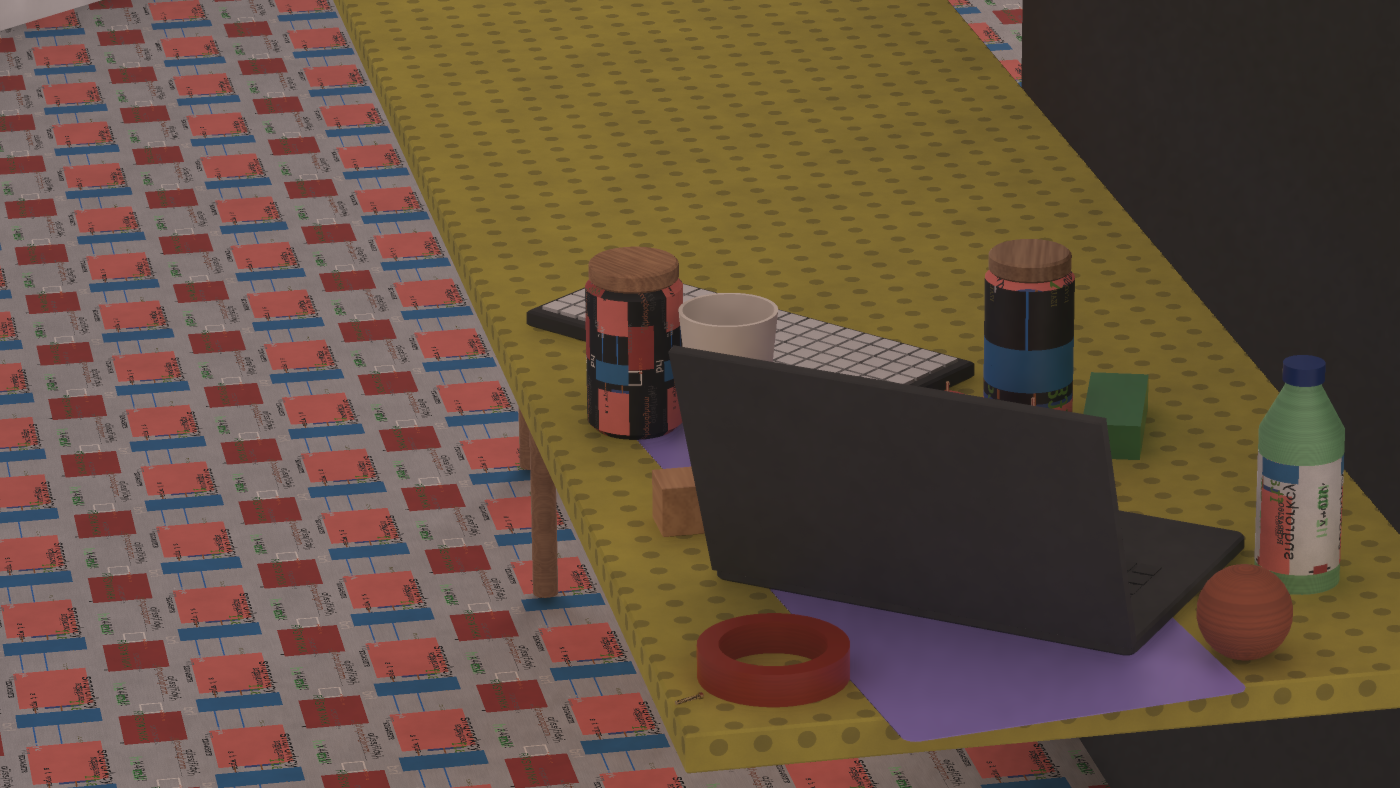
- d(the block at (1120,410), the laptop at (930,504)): 1.4 ft
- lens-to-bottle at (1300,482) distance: 12.0 ft
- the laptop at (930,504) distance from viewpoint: 11.8 ft
